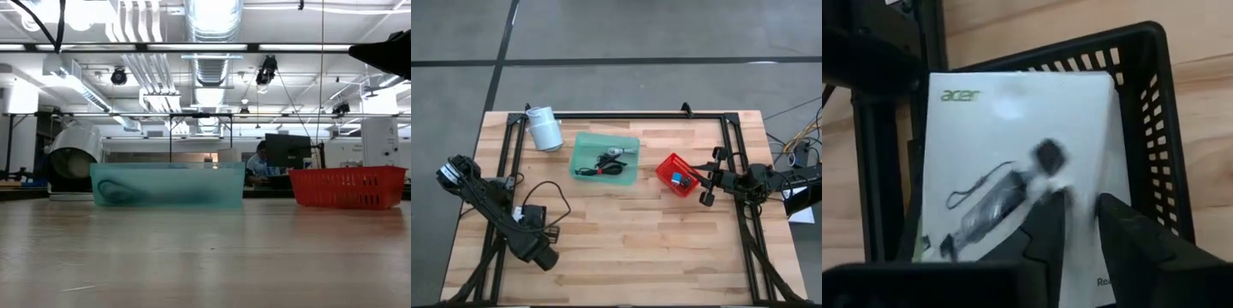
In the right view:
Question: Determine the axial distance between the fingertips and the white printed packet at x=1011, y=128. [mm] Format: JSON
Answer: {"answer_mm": 7}

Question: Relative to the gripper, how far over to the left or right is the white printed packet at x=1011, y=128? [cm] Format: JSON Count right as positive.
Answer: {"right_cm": -2.7}

